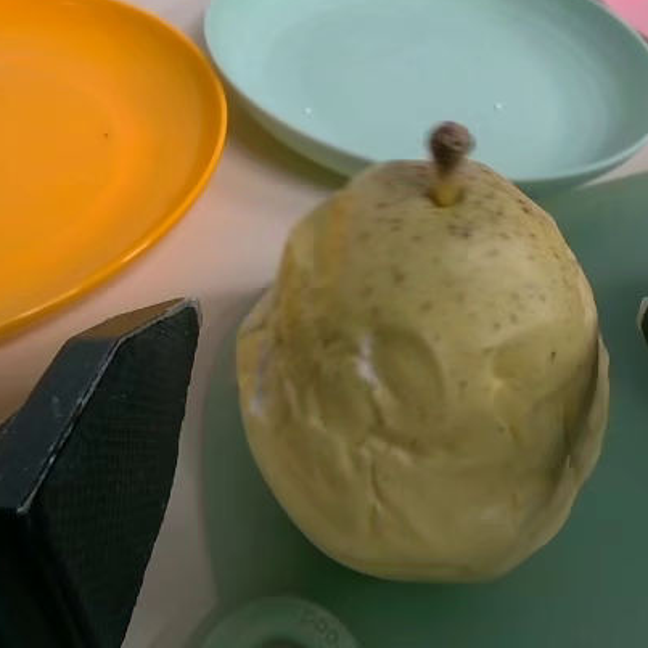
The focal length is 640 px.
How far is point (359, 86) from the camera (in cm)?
27.1
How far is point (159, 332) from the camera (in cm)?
8.5
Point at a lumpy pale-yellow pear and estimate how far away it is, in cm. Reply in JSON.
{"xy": [423, 359], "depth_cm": 8.4}
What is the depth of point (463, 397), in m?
0.08
